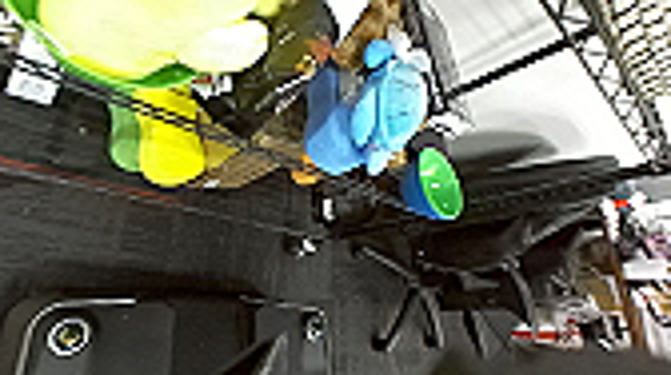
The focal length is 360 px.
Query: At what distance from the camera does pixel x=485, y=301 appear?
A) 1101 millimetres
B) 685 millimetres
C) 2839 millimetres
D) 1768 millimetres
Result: A) 1101 millimetres
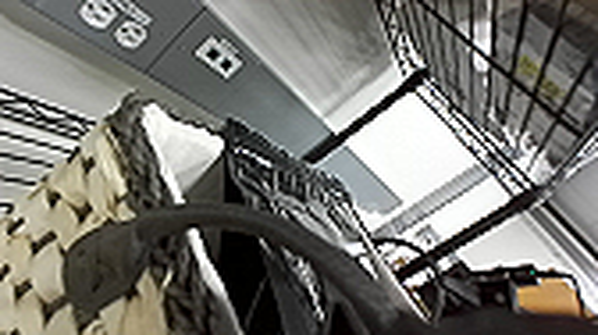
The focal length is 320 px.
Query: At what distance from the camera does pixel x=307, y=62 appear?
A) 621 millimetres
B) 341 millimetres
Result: A) 621 millimetres
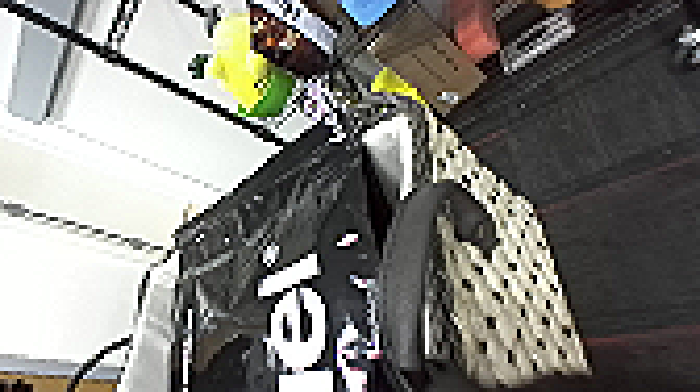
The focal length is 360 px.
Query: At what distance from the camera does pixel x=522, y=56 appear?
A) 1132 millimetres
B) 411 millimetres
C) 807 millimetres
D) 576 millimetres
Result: A) 1132 millimetres
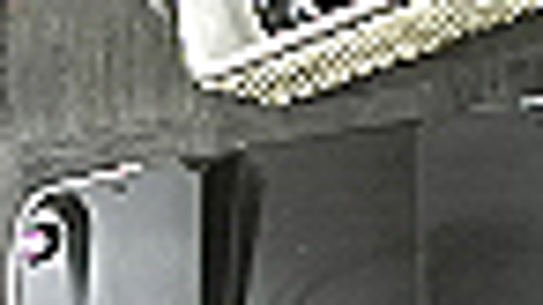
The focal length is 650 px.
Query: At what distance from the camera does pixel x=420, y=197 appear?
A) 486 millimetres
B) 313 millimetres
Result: A) 486 millimetres
